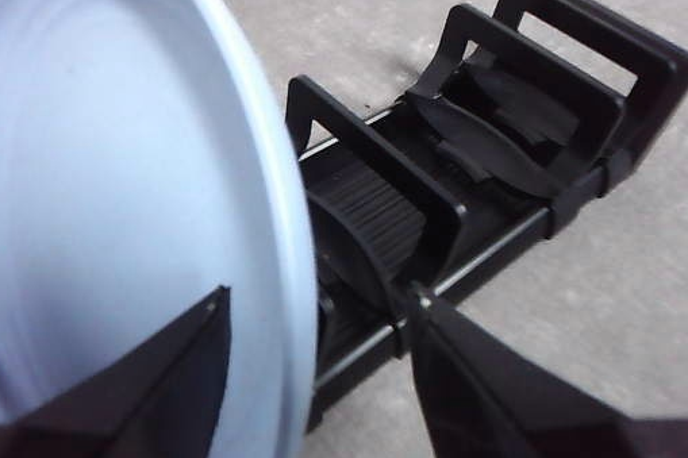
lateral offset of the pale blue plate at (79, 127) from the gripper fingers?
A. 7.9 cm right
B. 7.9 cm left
B
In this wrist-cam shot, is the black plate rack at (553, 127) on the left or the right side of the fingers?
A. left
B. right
B
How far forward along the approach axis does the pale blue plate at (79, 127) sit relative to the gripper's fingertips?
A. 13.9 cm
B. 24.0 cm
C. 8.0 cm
C
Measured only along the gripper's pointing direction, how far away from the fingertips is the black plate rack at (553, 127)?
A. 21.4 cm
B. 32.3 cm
A
